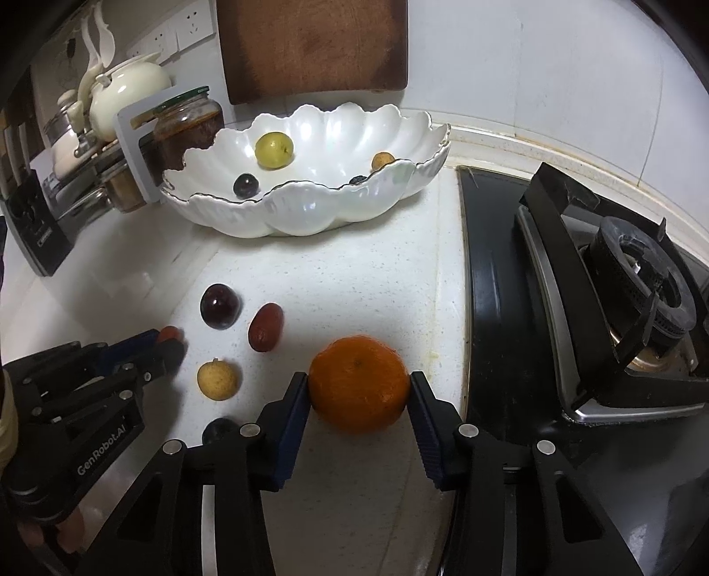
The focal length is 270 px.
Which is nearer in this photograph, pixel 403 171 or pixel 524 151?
pixel 403 171

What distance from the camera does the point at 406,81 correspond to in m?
0.25

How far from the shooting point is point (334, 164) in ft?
0.97

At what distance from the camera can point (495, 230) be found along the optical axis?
20.8 centimetres

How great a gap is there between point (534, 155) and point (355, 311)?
1.130 feet

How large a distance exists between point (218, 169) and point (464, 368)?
1.059ft

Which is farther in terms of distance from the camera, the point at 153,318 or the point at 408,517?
the point at 153,318

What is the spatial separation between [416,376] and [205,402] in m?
0.12

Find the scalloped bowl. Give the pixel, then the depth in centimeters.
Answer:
(310, 213), 15.9 centimeters

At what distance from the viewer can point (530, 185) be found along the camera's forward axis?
0.19m

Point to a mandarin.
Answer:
(359, 383)

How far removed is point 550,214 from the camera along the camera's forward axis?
15.3 centimetres

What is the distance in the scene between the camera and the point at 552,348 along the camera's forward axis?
13.1 cm

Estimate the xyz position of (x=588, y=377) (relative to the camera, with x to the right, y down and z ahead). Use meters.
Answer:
(0.108, 0.034, 0.091)

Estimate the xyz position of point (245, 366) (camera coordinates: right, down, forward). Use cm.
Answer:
(-6.5, 3.6, 14.6)

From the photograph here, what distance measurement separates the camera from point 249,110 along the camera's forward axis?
33.7 centimetres

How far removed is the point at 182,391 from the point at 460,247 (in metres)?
0.22

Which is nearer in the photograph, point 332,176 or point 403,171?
point 403,171

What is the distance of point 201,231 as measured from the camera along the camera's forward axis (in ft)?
0.80
